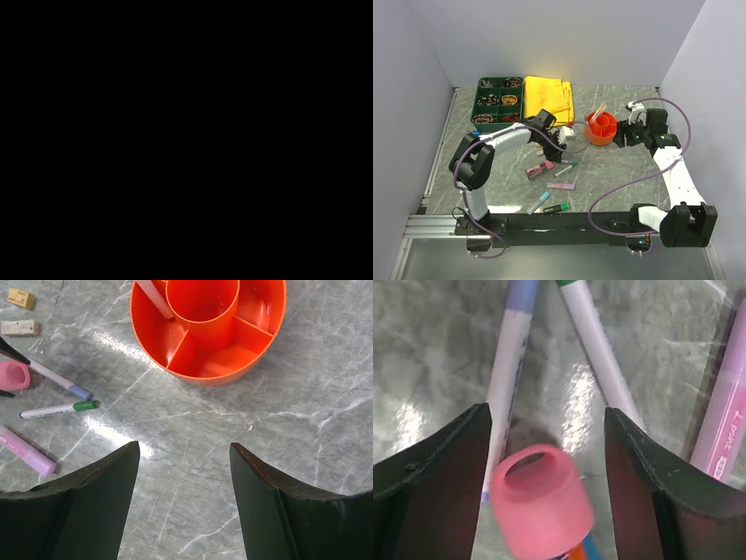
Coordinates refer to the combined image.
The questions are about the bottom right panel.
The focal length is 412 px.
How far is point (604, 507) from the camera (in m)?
0.222
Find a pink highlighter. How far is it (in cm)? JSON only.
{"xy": [741, 385], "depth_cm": 20.9}
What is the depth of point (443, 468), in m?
0.094
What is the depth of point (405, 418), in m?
0.192
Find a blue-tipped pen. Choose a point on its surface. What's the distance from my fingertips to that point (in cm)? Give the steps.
Where the fingertips would meet: at (546, 415), depth ≈ 14.9 cm
Blue-tipped pen: at (514, 348), depth ≈ 19.2 cm
Ahead = object depth − fingertip depth = 19.2 − 14.9 = 4.3 cm
Right of the fingertips ≈ -1.7 cm
Down from the fingertips ≈ -2.6 cm
Total distance = √(ahead² + right² + down²) = √(4.3² + (-1.7)² + (-2.6)²) = 5.3 cm
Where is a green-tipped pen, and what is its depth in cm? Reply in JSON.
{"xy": [584, 328], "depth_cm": 19.7}
